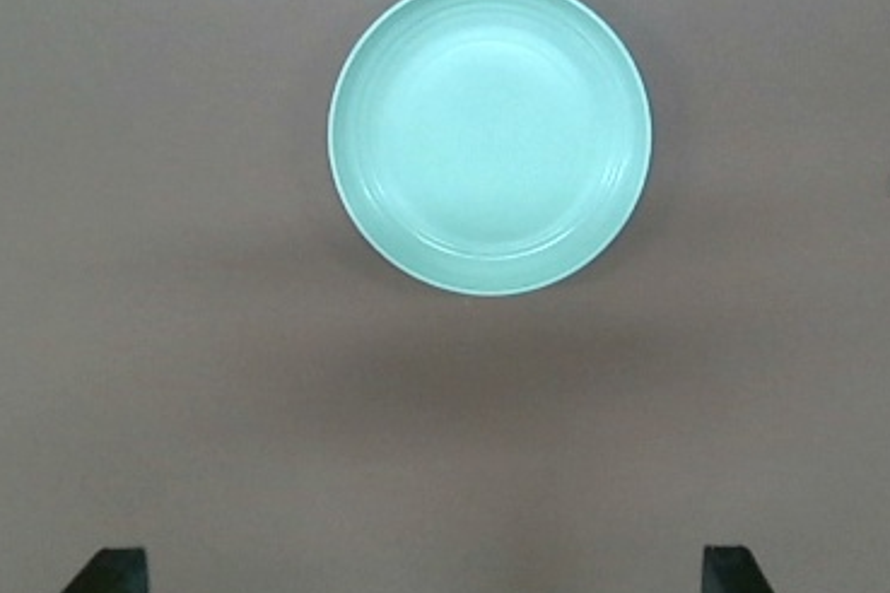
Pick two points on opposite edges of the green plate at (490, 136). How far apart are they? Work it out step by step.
True size: about 19.8 cm
Edge pixels: (326, 136), (652, 136)
Size in the image = 652 - 326 = 326 px
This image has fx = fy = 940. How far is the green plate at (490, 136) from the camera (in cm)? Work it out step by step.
Distance = focal length * true size / size in the image = 940 * 19.8 / 326 = 57.1 cm
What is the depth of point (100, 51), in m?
0.580
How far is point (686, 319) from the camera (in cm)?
62.0
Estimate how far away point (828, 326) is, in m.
0.622
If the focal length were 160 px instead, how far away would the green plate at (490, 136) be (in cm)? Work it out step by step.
Distance = focal length * true size / size in the image = 160 * 19.8 / 326 = 9.7 cm
